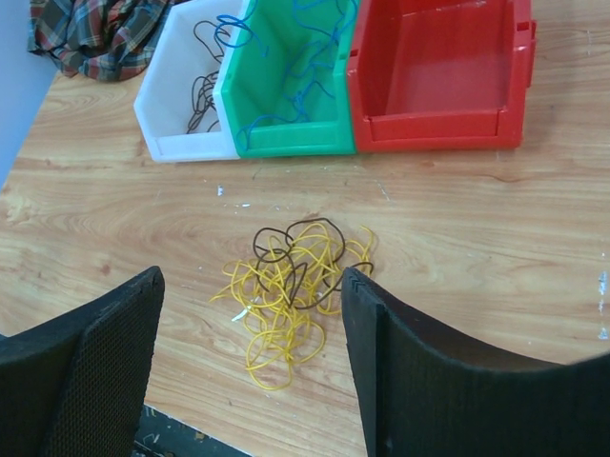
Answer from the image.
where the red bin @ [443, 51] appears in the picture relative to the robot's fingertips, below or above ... above
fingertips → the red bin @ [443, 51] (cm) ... 33
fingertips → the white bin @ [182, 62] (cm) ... 41
